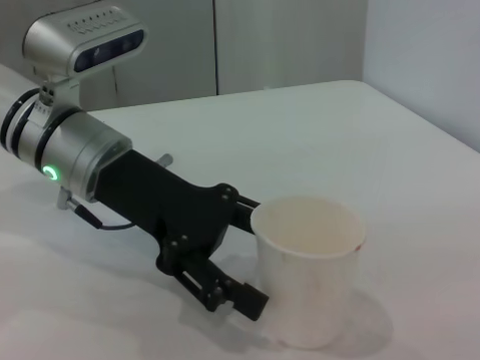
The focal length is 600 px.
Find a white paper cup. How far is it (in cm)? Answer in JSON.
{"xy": [310, 268], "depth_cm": 42.1}
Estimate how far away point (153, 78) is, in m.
1.898
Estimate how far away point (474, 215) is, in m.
0.613
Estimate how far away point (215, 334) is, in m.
0.471
